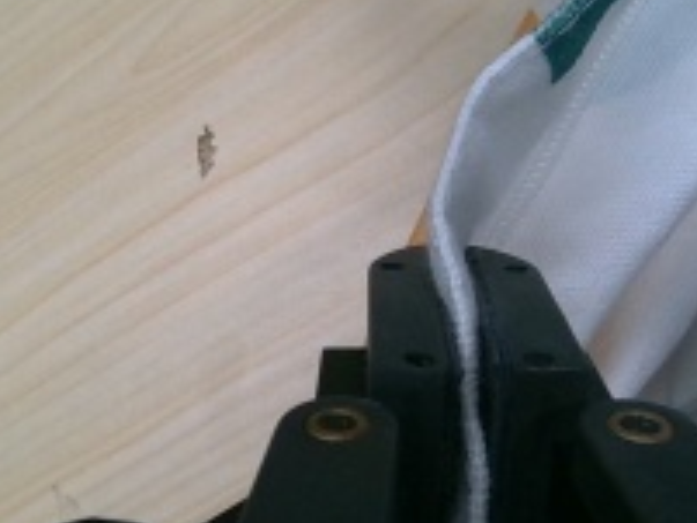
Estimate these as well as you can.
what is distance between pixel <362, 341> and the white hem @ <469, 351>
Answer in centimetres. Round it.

10 cm

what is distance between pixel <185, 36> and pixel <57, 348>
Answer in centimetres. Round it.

10 cm

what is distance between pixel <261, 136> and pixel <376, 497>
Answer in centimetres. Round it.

17 cm

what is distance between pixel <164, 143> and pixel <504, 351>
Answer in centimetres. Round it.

17 cm

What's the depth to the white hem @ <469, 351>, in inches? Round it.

4 in

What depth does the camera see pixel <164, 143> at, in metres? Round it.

0.23 m

